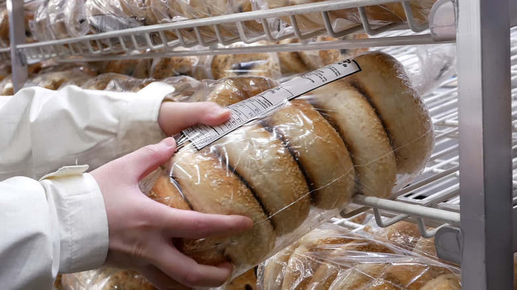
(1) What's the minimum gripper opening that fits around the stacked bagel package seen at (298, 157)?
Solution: 12.5cm
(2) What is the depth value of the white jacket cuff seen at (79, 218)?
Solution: 57.2cm
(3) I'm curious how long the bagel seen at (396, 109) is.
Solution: 10.4cm
